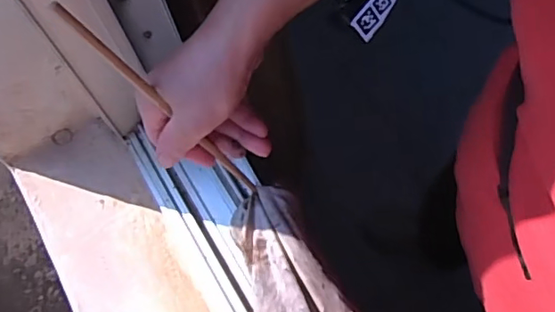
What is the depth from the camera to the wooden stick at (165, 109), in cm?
38.7
